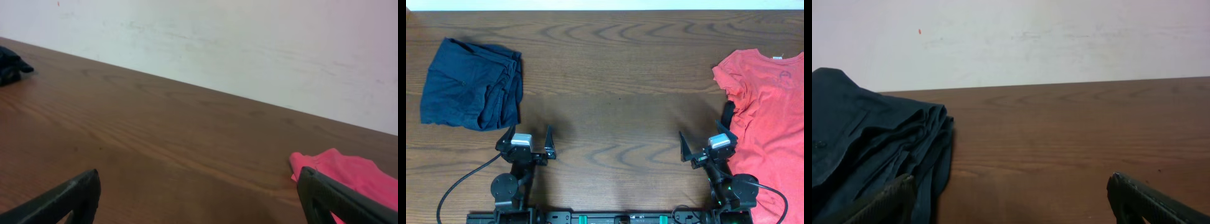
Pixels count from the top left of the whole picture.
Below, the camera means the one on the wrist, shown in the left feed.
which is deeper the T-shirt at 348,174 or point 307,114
Point 307,114
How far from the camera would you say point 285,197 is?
30.9 cm
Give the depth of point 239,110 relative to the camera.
53.3 cm
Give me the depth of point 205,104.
53.7 cm
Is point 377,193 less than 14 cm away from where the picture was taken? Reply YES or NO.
NO
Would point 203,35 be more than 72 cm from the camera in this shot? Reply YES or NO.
NO
